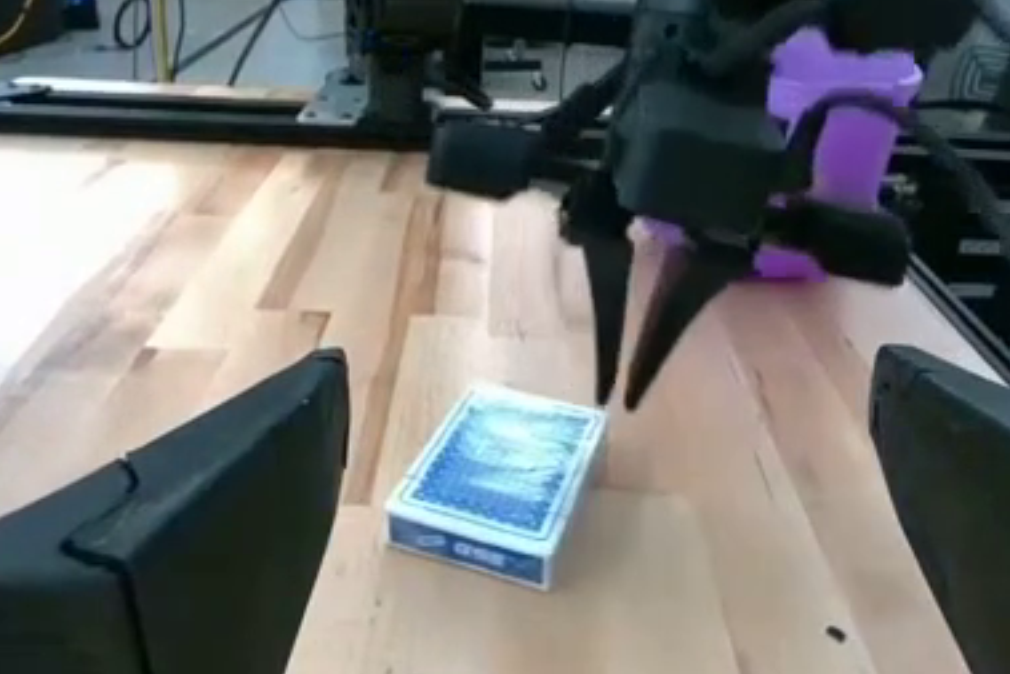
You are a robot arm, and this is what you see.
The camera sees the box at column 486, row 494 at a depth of 33.4 cm.
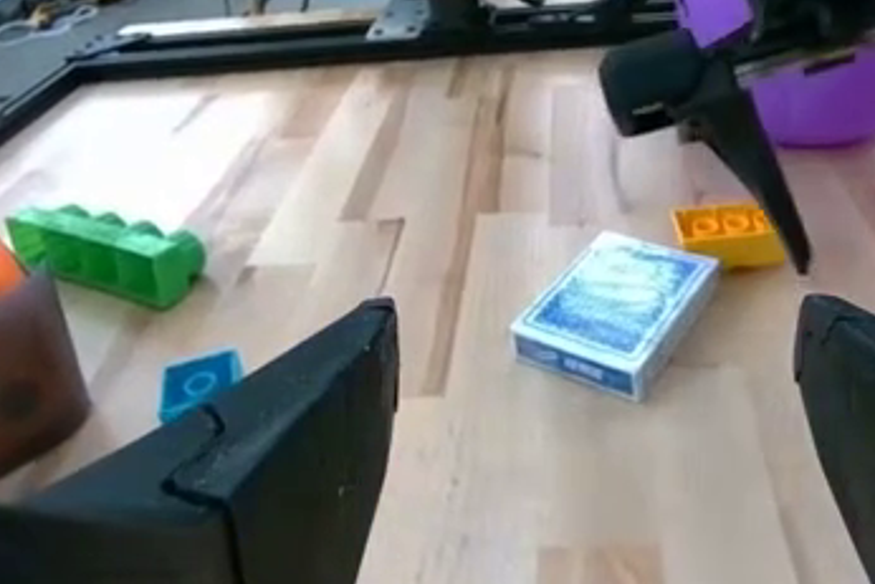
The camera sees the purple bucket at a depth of 50.5 cm.
